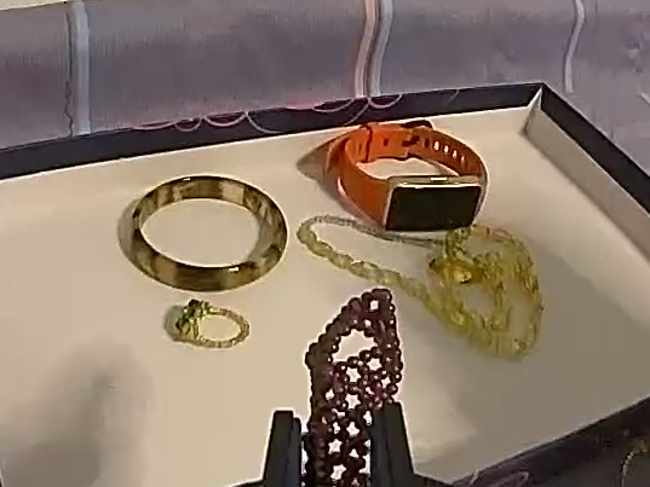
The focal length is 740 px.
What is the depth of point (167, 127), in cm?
30.0
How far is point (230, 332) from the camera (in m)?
0.26
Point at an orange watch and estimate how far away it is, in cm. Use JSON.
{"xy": [418, 202], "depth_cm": 30.6}
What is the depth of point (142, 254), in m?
0.27
